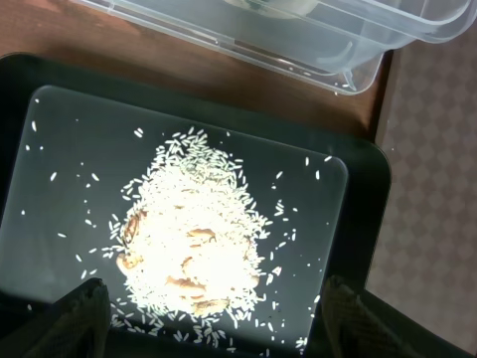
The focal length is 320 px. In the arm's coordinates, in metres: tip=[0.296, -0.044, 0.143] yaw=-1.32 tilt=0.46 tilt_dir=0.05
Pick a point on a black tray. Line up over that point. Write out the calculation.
Black tray: pixel (33, 89)
Where the gripper would land: (192, 224)
Offset right in the picture ≈ -0.116 m
Offset up in the picture ≈ 0.097 m
Picture right, in the arm's axes = (cos(yaw), sin(yaw)) = (cos(-1.32), sin(-1.32)) = (0.248, -0.969)
Picture up, in the arm's axes = (-sin(yaw), cos(yaw)) = (0.969, 0.248)
Move = offset right × picture right + offset up × picture up = -0.116 × (0.248, -0.969) + 0.097 × (0.969, 0.248) = (0.065, 0.136) m
Target = tip + move = (0.296, -0.044) + (0.065, 0.136) = (0.361, 0.092) m
Distance to move = √(0.065² + 0.136²) = 0.151 m
Already lined up (within 0.02 m)? 0.151 ≥ 0.02, so no
